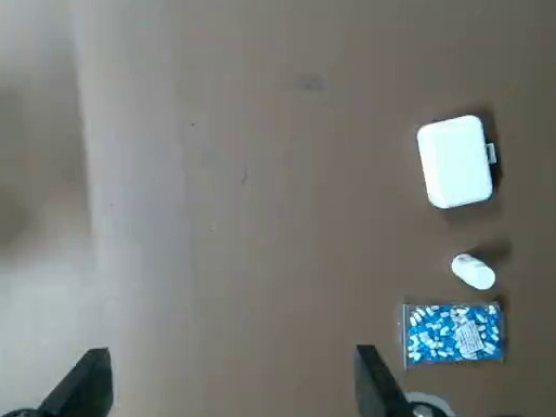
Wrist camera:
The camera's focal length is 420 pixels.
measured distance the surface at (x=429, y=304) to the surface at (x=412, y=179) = 176 mm
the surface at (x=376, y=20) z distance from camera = 533 mm
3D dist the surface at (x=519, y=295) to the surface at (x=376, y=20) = 416 mm
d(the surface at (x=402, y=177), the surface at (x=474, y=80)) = 152 mm
